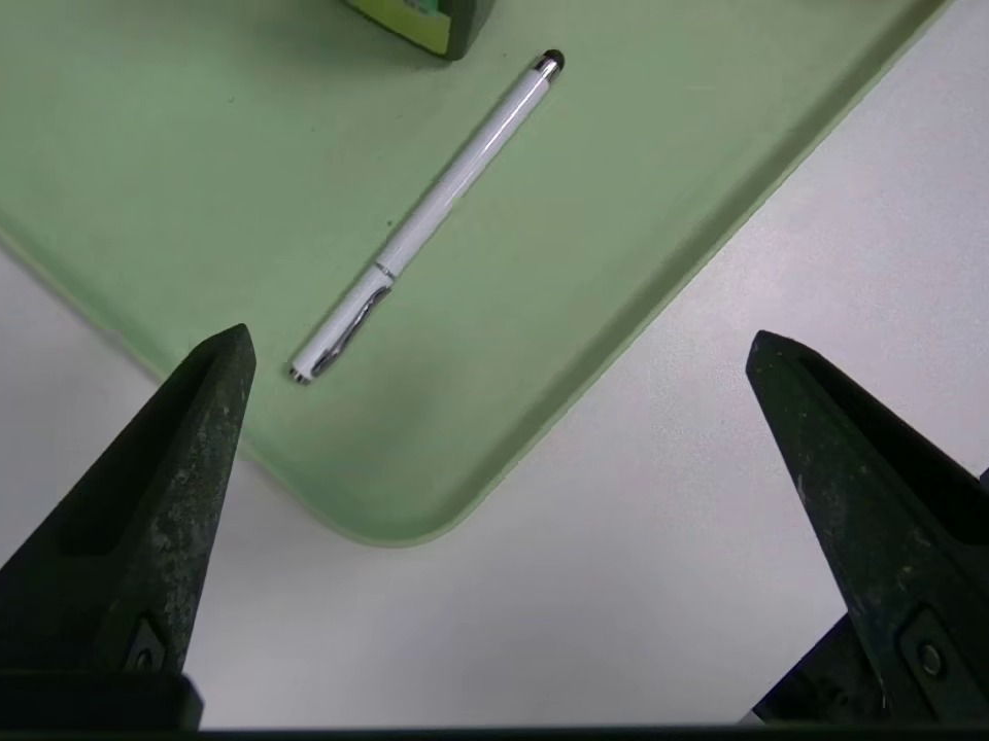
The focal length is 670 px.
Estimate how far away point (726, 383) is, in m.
0.241
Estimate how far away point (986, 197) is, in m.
0.240
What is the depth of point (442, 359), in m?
0.231
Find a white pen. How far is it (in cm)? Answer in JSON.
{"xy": [321, 351], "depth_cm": 22.6}
